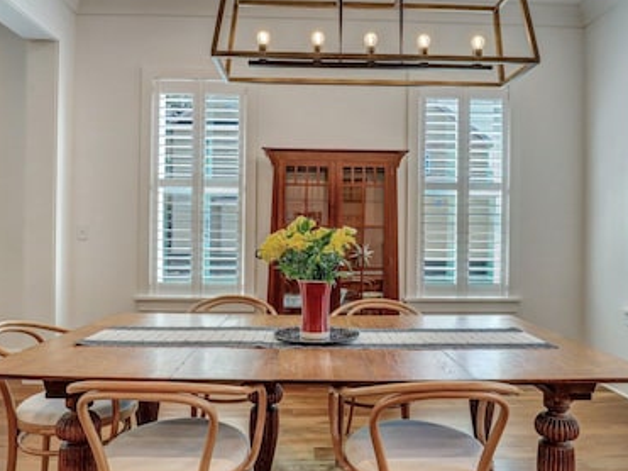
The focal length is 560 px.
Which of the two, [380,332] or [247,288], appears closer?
[380,332]

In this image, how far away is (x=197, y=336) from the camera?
2.52m

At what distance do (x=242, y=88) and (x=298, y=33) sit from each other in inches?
26.0

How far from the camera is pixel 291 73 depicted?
4.24 m

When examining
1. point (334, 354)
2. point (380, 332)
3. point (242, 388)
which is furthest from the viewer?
point (380, 332)

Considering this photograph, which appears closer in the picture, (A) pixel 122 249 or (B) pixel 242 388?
(B) pixel 242 388

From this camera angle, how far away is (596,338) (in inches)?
178

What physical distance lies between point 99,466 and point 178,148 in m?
3.20

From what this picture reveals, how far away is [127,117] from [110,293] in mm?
1447

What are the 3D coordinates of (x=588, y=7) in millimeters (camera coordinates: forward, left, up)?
(4516, -2247, 1868)

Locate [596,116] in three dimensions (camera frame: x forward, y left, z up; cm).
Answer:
(450, -230, 97)

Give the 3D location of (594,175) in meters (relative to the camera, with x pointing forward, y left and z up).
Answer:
(4.53, -2.30, 0.49)

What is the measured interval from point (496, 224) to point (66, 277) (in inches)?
139

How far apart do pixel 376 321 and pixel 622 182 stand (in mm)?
2458

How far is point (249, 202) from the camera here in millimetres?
4576

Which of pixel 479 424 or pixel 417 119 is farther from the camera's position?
pixel 417 119

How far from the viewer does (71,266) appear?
4549 mm

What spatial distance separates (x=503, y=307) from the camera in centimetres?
465

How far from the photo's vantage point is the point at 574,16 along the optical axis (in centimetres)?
463

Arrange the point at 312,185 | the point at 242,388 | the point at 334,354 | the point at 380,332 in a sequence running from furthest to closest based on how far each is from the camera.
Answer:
the point at 312,185, the point at 380,332, the point at 334,354, the point at 242,388

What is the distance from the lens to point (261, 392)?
1869mm

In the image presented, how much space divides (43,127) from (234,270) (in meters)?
1.81

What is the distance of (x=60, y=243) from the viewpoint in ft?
14.2
